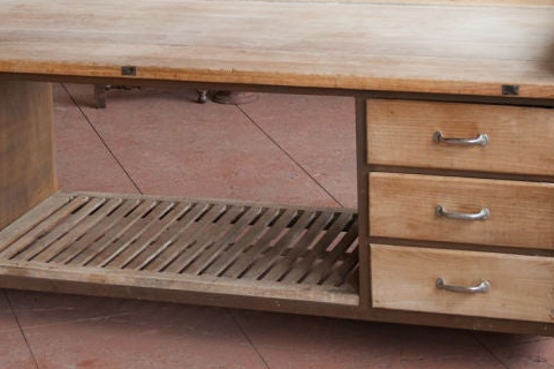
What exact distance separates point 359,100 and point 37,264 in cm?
100

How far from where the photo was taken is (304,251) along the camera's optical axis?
3.84 meters

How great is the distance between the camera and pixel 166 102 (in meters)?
5.69

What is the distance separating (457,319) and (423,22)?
0.76 m

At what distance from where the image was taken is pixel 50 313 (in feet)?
12.9

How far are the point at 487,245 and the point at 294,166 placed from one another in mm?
1617

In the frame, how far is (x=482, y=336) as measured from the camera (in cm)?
373

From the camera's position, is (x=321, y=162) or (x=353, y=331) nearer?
(x=353, y=331)

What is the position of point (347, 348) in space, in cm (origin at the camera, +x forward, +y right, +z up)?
(369, 18, -42)

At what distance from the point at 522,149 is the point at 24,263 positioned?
4.39 feet

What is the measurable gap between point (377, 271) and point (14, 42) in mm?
1079

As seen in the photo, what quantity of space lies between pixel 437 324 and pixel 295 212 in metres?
0.78

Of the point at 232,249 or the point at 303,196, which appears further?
the point at 303,196

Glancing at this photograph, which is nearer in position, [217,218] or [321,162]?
[217,218]

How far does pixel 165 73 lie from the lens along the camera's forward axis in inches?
133

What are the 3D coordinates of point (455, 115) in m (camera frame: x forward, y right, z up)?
(3.28, 0.40, 0.16)

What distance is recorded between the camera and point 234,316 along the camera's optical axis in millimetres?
3881

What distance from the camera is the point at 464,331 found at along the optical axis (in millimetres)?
3749

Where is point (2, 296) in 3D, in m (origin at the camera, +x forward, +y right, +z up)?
(4.05, -0.78, -0.32)

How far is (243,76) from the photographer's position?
3.30 m

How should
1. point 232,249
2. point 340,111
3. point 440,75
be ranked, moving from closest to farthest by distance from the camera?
point 440,75
point 232,249
point 340,111

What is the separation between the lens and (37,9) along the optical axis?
3.94 meters

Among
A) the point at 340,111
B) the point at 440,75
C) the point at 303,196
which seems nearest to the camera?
the point at 440,75
